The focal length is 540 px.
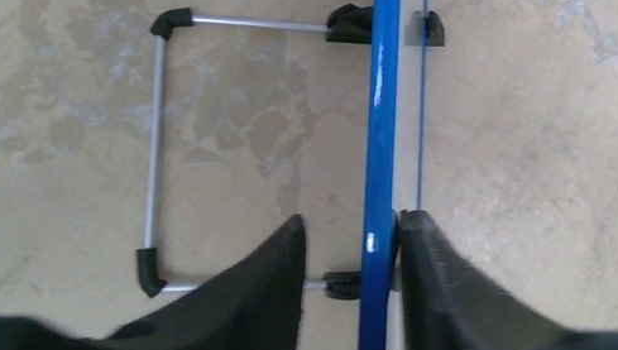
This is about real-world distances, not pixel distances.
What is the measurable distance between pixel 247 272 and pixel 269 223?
21.6cm

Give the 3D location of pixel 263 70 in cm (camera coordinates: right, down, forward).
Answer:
(-2.6, -6.2, 32.5)

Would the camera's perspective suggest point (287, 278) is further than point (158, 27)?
No

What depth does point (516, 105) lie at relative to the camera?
0.343 m

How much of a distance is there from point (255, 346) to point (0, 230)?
10.04 inches

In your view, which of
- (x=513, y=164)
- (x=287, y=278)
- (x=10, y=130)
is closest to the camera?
(x=287, y=278)

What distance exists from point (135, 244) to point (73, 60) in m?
0.107

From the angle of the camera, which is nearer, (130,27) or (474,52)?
(130,27)

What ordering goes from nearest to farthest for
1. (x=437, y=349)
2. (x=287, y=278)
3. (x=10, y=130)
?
(x=437, y=349), (x=287, y=278), (x=10, y=130)

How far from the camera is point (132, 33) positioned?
0.318 metres

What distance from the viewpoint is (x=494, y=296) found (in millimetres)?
92

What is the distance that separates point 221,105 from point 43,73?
94mm

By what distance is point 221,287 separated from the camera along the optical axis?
0.328ft

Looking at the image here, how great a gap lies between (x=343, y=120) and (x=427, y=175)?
0.206 feet

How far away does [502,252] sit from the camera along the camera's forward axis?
0.337m

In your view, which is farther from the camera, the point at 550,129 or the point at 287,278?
the point at 550,129

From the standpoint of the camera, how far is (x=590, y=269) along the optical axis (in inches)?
13.53

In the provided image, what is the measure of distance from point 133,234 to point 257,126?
88 mm

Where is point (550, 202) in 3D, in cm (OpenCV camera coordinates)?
(16.0, 1.9, 34.3)

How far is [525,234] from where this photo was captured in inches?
13.36

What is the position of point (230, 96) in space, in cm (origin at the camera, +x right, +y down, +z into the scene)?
(-4.4, -4.6, 32.2)

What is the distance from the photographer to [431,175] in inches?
13.14

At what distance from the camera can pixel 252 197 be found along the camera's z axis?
0.321 meters
